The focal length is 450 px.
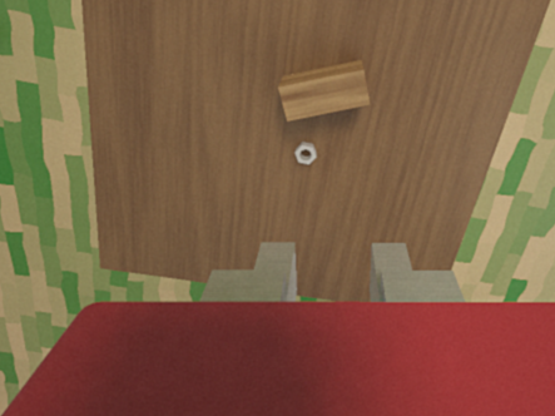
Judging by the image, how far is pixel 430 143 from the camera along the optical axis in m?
0.380

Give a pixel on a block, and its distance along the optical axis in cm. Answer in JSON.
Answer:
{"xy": [323, 90], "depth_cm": 33.5}

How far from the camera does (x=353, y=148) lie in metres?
0.391

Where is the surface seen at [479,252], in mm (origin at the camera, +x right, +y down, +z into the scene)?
(201, 44, 430)

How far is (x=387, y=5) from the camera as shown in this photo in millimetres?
331

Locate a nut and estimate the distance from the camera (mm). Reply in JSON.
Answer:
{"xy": [306, 158], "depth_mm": 397}

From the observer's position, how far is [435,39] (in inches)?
13.30

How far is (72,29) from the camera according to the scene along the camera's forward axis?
373mm

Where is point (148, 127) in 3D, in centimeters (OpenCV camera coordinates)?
(-10.7, -7.0, 40.5)

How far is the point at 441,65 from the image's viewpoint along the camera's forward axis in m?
0.347

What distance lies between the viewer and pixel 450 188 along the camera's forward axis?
0.399 meters

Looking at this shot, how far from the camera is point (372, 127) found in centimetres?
38.0
